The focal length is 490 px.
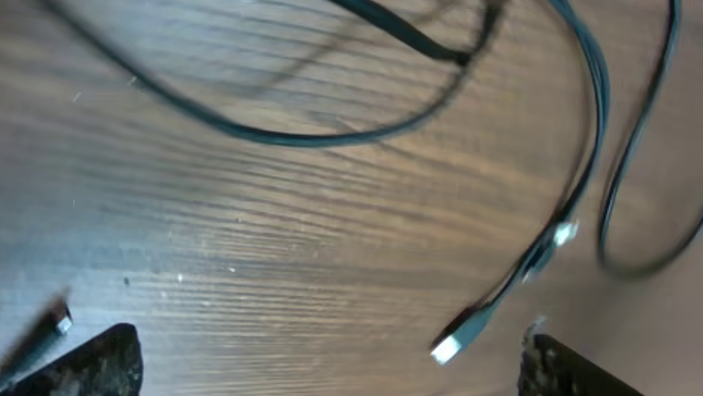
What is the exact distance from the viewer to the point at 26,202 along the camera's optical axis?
173 mm

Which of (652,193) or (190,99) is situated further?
(652,193)

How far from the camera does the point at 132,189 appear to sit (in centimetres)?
18.8

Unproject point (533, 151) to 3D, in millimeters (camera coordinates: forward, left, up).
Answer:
(284, -105, 27)

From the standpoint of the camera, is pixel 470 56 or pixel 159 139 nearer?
pixel 159 139

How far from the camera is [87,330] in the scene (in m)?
0.203

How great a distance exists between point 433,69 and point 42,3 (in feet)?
0.524

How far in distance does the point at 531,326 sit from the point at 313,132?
0.776 ft

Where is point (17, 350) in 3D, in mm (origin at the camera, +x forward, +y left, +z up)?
(192, 135, -62)

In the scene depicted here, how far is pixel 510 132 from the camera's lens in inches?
10.62

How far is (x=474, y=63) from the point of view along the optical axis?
0.787 feet

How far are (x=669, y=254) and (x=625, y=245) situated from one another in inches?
2.58

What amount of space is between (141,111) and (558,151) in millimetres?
233

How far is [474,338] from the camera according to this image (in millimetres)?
329

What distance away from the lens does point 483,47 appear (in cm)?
23.9

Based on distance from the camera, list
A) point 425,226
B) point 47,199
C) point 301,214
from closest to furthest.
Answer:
point 47,199 < point 301,214 < point 425,226

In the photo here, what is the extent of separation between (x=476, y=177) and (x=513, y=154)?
0.090 ft

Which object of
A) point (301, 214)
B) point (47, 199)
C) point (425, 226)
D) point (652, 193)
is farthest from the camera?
point (652, 193)

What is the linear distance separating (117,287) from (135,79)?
0.088 m

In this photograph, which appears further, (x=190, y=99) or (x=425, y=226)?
(x=425, y=226)

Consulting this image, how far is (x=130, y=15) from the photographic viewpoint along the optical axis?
0.164m

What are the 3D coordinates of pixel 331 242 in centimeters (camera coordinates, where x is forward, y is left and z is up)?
(24.4, 1.0, -2.2)

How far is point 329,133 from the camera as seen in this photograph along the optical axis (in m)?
0.219
